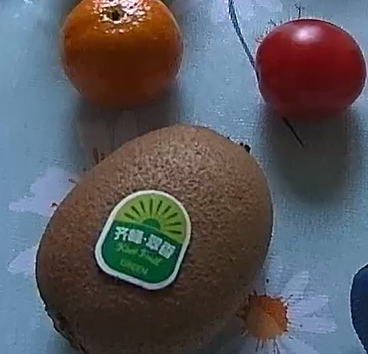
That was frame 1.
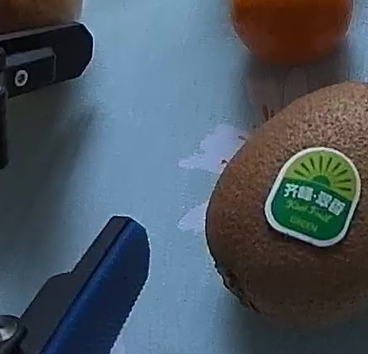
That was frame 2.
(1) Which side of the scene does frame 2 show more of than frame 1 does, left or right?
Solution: Left.
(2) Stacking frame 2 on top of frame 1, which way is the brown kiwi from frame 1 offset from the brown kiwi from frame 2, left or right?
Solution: Left.
